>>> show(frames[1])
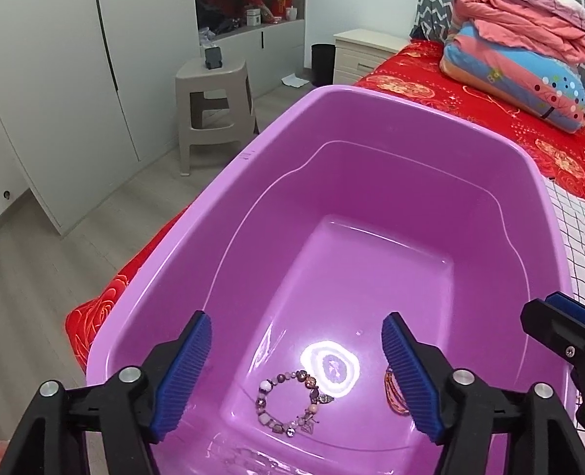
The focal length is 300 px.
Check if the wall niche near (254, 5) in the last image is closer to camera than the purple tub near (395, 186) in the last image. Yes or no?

no

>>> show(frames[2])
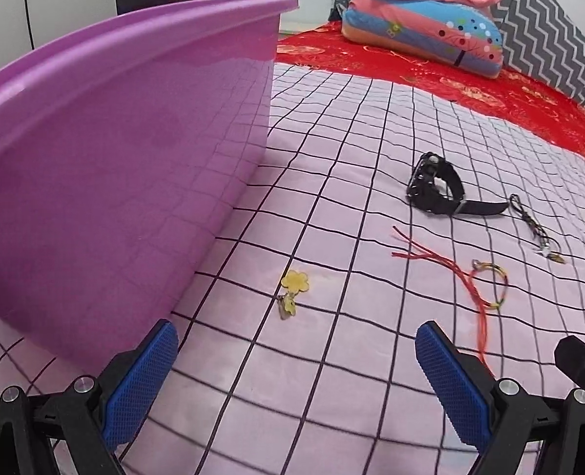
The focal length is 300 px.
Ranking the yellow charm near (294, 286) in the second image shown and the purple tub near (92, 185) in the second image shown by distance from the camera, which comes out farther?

the yellow charm

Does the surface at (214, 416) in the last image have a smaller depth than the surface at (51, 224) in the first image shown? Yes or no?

yes

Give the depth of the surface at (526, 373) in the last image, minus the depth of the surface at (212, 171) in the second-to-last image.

-116.2 centimetres

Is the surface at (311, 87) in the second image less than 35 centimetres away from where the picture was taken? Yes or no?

no

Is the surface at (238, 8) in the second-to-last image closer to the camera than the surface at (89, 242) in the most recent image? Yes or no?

no

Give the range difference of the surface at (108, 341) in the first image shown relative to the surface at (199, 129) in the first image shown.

-113.1 centimetres

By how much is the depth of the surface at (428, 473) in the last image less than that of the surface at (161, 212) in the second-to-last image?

104.1 centimetres

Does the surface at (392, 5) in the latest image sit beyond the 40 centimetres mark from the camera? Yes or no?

yes

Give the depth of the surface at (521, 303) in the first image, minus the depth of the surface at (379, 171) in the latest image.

-14.9 centimetres

